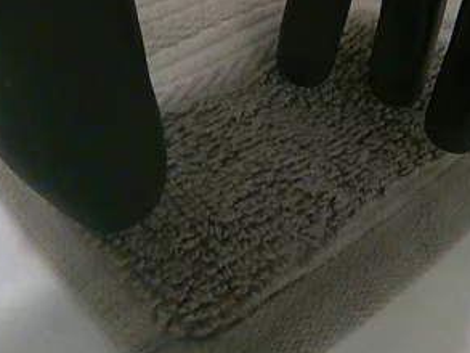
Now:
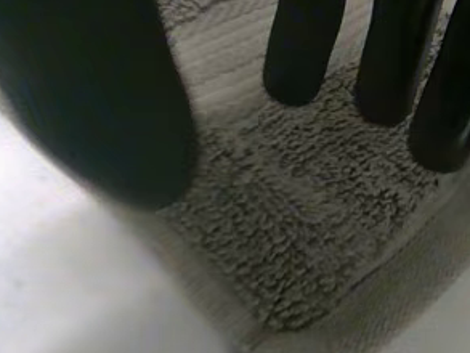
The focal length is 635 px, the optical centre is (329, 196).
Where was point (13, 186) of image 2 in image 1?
out of view
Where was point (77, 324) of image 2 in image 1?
out of view
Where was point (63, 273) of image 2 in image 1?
out of view
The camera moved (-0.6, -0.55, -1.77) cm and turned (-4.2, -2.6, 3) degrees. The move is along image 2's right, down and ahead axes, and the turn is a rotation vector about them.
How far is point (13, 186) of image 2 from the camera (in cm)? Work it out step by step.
Match in image 1: out of view, so can't triangulate
Estimated depth ≈ 13.8 cm
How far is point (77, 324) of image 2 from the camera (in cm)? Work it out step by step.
Match in image 1: out of view, so can't triangulate
Estimated depth ≈ 12.3 cm
